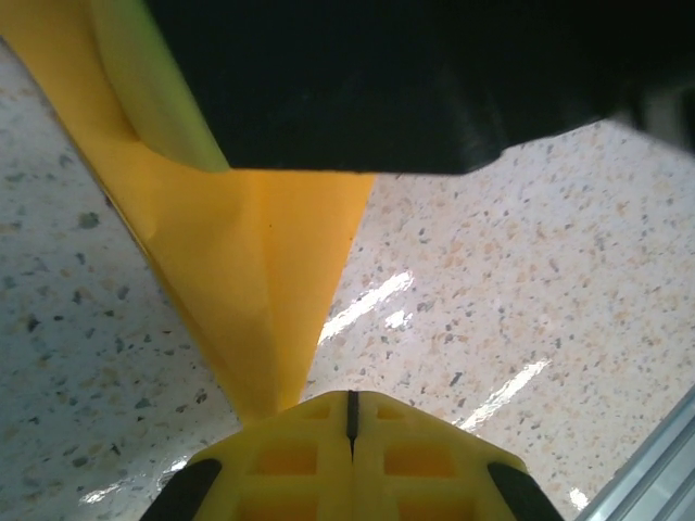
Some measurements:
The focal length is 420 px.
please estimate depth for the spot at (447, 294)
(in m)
0.129
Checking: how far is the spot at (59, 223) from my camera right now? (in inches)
3.3
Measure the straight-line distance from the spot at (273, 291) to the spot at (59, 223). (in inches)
1.8
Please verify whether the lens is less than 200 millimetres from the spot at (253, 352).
Yep
